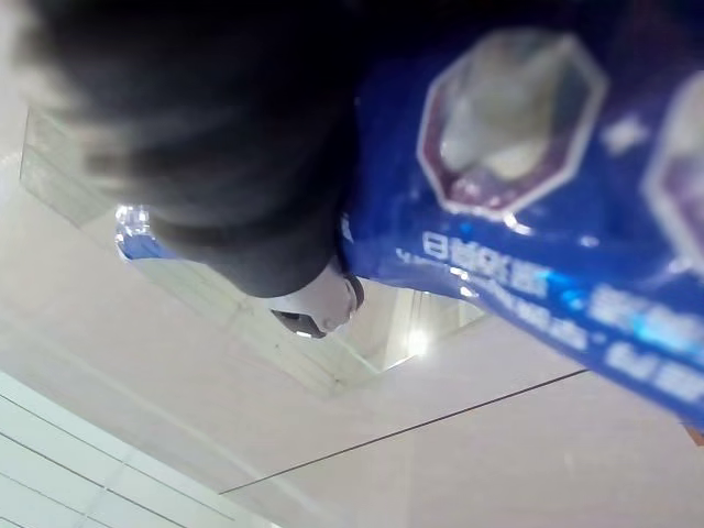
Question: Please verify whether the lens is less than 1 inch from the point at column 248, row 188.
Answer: No

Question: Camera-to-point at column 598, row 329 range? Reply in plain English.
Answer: The depth is 2.8 inches.

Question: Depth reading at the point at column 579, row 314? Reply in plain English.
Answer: Roughly 2.8 inches from the viewpoint.

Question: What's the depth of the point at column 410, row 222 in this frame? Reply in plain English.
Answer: I'd say 2.5 inches.

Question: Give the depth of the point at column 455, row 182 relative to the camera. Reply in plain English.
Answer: 3.4 inches or so.

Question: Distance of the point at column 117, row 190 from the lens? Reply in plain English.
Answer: Roughly 3.0 inches from the viewpoint.

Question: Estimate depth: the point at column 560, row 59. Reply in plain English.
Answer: About 2.4 inches.

